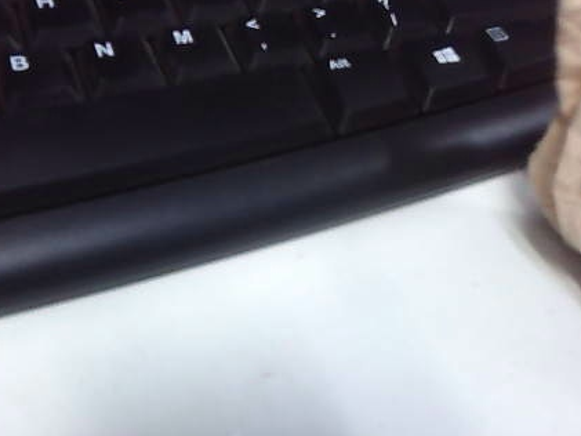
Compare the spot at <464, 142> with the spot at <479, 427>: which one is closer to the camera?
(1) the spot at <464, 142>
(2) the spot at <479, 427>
(2) the spot at <479, 427>
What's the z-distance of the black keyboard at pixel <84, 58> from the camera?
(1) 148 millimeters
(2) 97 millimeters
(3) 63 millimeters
(1) 148 millimeters
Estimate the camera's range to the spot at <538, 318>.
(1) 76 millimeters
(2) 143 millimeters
(2) 143 millimeters
